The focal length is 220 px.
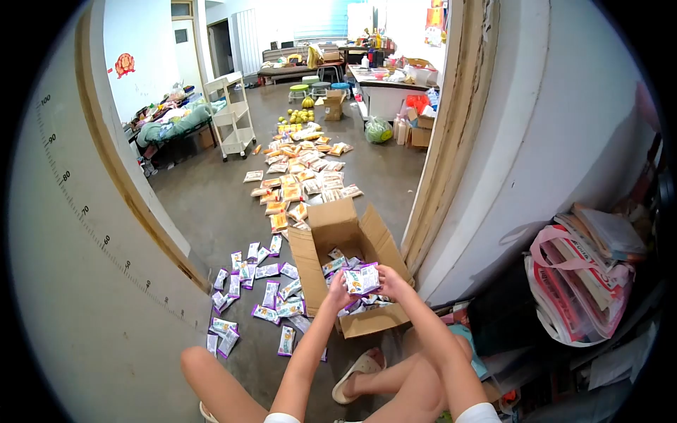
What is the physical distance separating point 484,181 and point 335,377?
73.3 centimetres

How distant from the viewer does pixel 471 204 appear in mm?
325

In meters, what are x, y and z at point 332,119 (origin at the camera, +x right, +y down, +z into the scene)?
(-0.090, -1.025, 1.977)

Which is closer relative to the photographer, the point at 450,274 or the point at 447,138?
the point at 447,138

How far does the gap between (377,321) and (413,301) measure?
0.176m

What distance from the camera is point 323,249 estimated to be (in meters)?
0.930

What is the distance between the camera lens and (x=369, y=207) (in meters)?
0.813

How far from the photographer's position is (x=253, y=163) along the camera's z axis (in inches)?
59.69

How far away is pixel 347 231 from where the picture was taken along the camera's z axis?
2.883ft

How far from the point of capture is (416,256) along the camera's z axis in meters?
0.545

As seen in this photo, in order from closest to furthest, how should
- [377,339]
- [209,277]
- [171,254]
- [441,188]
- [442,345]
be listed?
[442,345] < [441,188] < [171,254] < [377,339] < [209,277]

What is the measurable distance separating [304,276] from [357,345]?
0.388 metres

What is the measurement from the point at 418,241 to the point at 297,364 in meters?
0.393

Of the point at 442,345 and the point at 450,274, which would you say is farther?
the point at 450,274

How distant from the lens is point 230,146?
1.491 m

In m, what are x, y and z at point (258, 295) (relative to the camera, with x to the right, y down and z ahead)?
(-0.348, 0.301, 0.831)

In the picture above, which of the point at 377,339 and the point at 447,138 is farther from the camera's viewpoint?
the point at 377,339

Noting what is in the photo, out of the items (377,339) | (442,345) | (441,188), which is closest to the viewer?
(442,345)

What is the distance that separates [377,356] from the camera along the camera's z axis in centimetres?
64.3

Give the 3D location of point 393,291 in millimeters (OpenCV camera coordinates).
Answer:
(122, 163, 491)

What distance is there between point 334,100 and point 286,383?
2.205 m

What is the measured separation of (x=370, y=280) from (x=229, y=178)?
1310 mm

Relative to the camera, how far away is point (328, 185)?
124.7 cm
